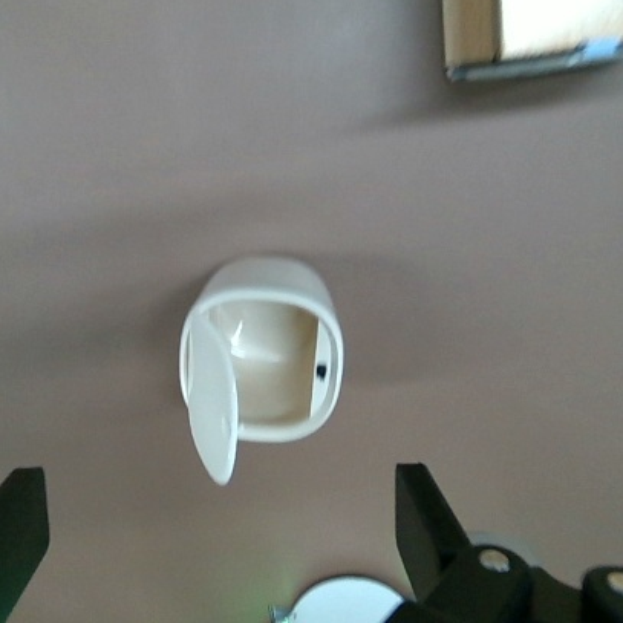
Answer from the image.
### Relative to my fingertips, how far to the side is the lid located at (215, 412)? Answer in cm.
Left by 3.0 centimeters.

### Along the gripper's pointing direction, how far is the fingertip plane from the lid located at (215, 412)? Answer in cm.
Approx. 29.5 centimeters.

